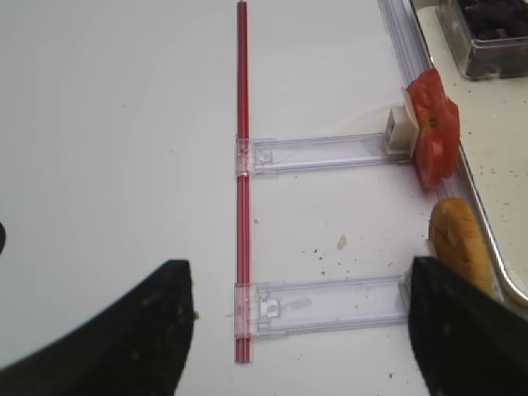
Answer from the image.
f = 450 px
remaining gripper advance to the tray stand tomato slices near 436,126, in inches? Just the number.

9.4

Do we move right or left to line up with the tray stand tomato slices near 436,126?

right

